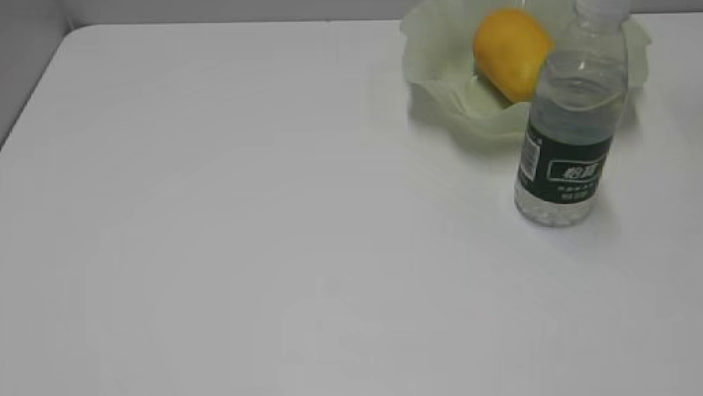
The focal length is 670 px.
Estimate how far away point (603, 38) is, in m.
0.40
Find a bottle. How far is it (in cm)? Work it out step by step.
Pixel: (581, 95)
Endpoints: (537, 84), (621, 110)
Apparent span = sqrt((621 - 537)^2 + (110 - 84)^2) = 88 px
Physical span ≈ 5.5 cm
Depth = focal length * physical span / apparent span = 670 * 5.5 / 88 = 41.9 cm
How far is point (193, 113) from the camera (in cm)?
57.2
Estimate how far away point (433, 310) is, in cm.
43.2
